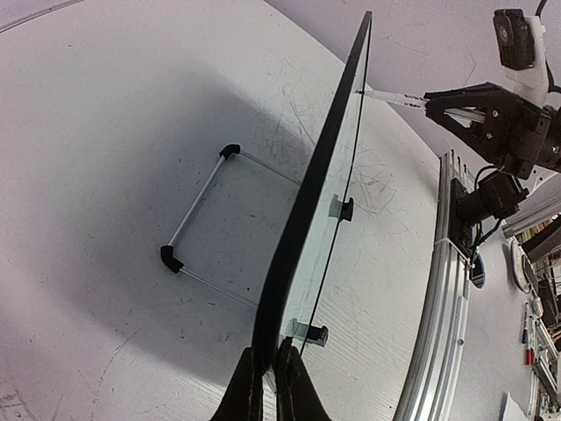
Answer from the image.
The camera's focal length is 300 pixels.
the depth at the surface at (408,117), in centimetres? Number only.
63.6
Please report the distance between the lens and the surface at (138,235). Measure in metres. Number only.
0.243
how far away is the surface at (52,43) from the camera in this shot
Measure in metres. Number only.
0.276
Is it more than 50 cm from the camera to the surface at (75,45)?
No.
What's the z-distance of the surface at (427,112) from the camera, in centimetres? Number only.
23.7
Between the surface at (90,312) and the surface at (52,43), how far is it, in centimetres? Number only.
33.9
